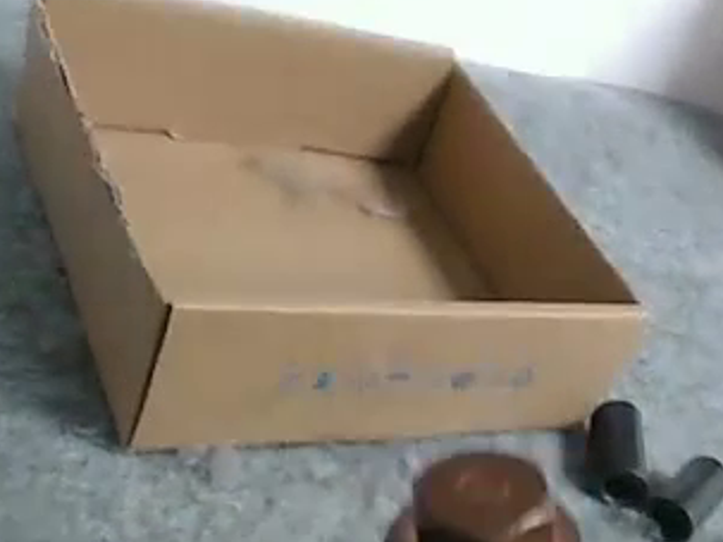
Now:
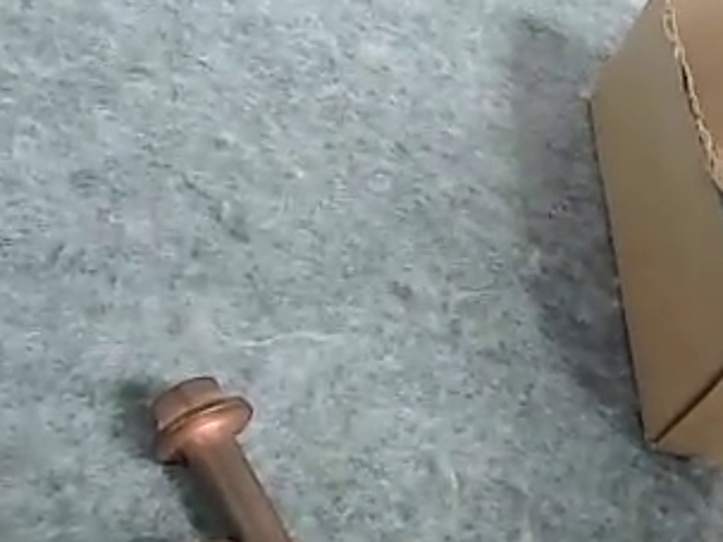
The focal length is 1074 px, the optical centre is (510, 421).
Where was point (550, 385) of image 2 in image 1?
[15, 426]
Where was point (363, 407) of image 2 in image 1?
out of view
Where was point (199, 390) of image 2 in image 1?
out of view
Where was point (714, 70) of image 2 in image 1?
[138, 61]
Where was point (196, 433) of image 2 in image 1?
out of view
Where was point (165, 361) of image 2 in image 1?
out of view
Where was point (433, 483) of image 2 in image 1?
out of view
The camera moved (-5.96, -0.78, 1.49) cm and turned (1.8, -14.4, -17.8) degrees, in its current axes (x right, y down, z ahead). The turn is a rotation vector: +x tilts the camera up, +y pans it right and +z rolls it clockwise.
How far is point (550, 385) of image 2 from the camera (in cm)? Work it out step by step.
Same point in image 1: (15, 426)
Lens distortion: small
Without the rotation = (15, 426) rotated by (-1.8, 14.4, 17.8) degrees = (325, 358)
Parallax in x = 325 − 550 = -225 px
Pixels from centre = 325 − 510 = -185 px
Depth = (focal length × move right − pixels from centre × move ahead) ÷ parallax = (1074 × (-5.96) − (-185) × 1.49) ÷ (-225) = (-6401.04 − (-275.65)) ÷ (-225) = -6125.39 ÷ (-225) = 27.2 cm
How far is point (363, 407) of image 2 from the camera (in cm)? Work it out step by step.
Same point in image 1: out of view, so can't triangulate
Estimated depth ≈ 24.2 cm
